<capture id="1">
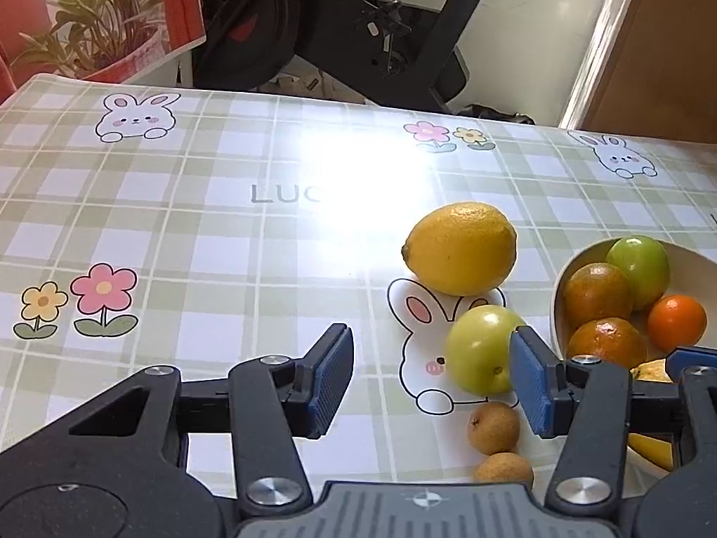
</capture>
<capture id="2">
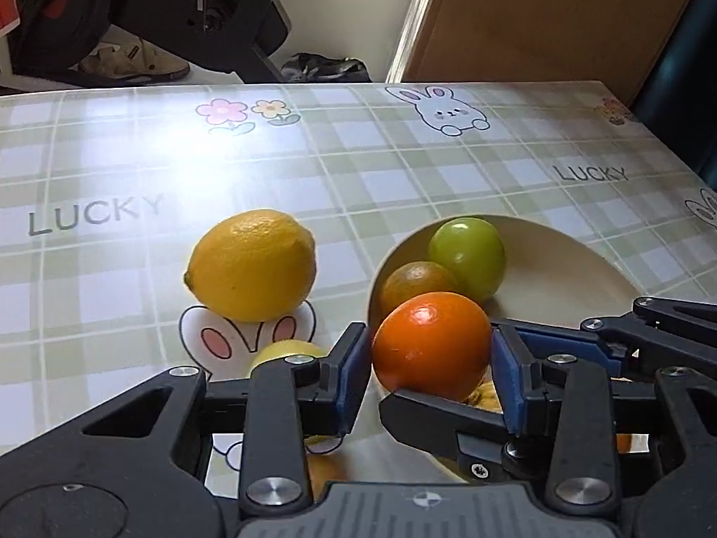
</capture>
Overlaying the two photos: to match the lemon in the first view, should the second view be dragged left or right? right
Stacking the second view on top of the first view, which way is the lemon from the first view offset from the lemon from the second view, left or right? right
